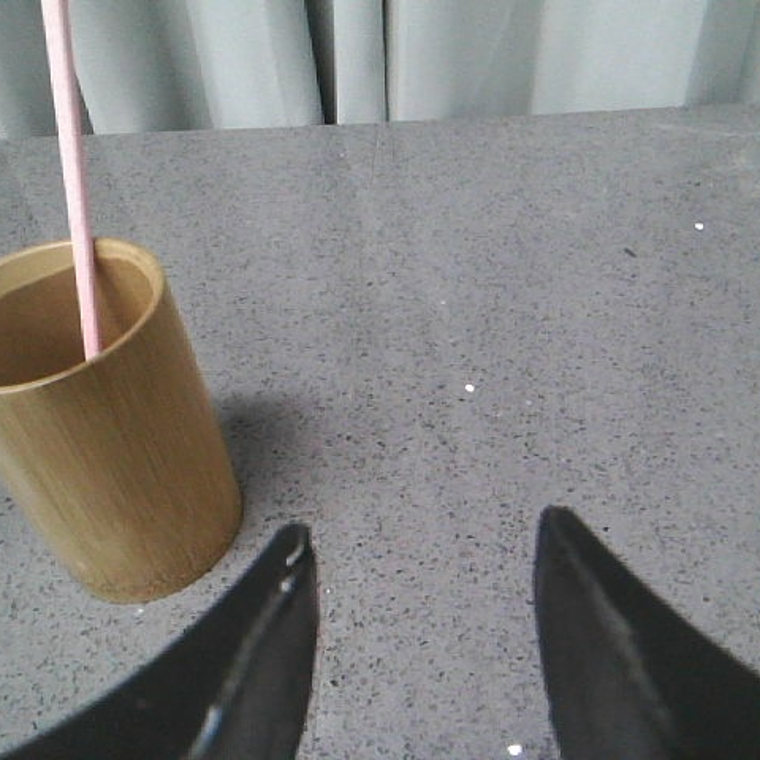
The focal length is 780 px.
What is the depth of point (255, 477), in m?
0.37
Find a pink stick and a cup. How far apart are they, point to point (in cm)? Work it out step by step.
Pink stick: at (60, 54), depth ≈ 26.9 cm
Cup: at (105, 447), depth ≈ 26.0 cm
Gap in the image plane ≈ 13.5 cm
Depth gap = 26.9 - 26.0 = 0.9 cm
Straight-line distance = √(gap in the image plane² + depth gap²) = √(13.5² + 0.9²) = 13.5 cm
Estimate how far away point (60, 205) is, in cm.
55.8
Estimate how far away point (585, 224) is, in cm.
50.9
